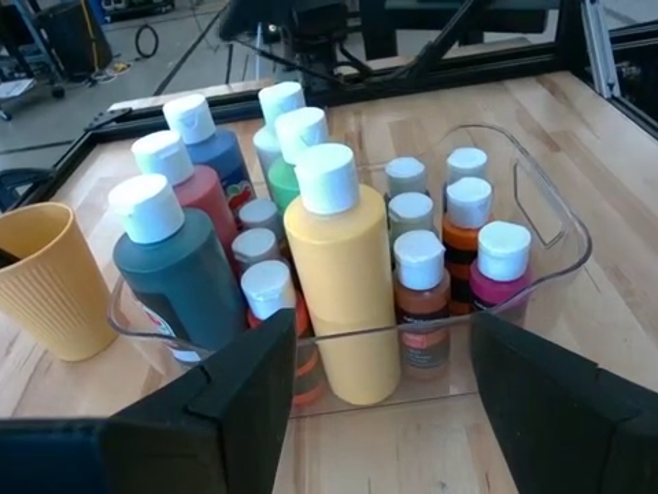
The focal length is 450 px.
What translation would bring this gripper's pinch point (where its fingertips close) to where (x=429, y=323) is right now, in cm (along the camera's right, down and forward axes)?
(3.6, 1.8, 10.9)

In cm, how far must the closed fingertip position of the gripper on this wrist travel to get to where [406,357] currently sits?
14.8

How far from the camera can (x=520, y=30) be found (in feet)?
2.564

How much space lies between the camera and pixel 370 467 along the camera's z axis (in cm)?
25.4

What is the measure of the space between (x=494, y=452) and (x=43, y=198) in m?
0.591

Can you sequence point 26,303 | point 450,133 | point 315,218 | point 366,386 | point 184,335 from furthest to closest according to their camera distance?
point 450,133
point 26,303
point 366,386
point 184,335
point 315,218

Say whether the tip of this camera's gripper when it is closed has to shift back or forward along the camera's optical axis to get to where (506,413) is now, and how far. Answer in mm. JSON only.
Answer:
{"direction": "back", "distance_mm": 23}

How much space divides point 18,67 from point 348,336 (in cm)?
461.9

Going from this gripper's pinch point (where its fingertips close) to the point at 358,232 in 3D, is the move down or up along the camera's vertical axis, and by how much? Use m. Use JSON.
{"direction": "up", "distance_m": 0.026}

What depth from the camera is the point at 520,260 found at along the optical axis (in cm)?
23.0

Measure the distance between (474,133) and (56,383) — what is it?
480mm

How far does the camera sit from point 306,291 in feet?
0.751

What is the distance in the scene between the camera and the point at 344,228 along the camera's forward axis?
200 mm

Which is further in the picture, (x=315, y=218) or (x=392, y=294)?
(x=392, y=294)

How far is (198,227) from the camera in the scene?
221 millimetres

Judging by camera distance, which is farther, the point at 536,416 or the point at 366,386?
the point at 366,386

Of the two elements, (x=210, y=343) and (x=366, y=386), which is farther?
(x=366, y=386)

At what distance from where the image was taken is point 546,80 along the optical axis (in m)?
0.620

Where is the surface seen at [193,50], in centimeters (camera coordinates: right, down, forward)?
(-122.8, -179.4, 408.8)

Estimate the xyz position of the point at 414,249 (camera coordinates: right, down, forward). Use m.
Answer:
(0.046, 0.001, 0.237)

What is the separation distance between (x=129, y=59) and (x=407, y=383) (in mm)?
4730

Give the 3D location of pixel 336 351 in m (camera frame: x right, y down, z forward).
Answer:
(0.004, 0.056, 0.237)

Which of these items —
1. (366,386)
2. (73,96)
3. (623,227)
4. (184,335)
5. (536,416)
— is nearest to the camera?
(536,416)

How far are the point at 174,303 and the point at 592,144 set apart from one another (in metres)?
0.468

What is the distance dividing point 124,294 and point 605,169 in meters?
0.447

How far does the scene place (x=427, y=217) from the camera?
0.859ft

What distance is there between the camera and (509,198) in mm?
321
